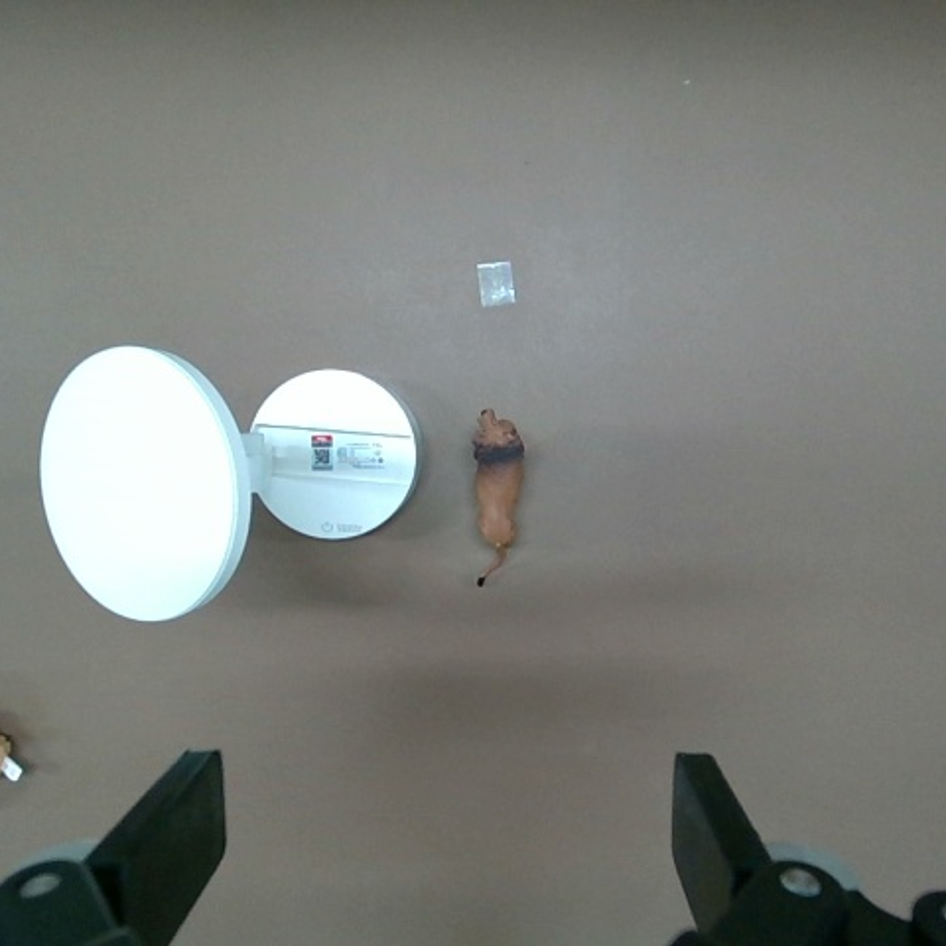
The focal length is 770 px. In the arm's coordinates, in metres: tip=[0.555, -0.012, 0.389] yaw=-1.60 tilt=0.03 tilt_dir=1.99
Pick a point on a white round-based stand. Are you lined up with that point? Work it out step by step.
White round-based stand: at (152, 473)
Spot straight below the gripper: (500, 521)
Gap right in the picture ≈ -0.139 m
Gap up in the picture ≈ 0.052 m
Picture right, in the arm's axes = (cos(yaw), sin(yaw)) = (cos(-1.60), sin(-1.60)) = (-0.029, -1.000)
Picture up, in the arm's axes = (-sin(yaw), cos(yaw)) = (1.000, -0.029)
Move = gap right × picture right + gap up × picture up = -0.139 × (-0.029, -1.000) + 0.052 × (1.000, -0.029) = (0.056, 0.137) m
New position = tip + move = (0.555, -0.012) + (0.056, 0.137) = (0.611, 0.125) m
Length of the move = √(0.056² + 0.137²) = 0.148 m
Lined up (within 0.02 m)? 0.148 ≥ 0.02, so no
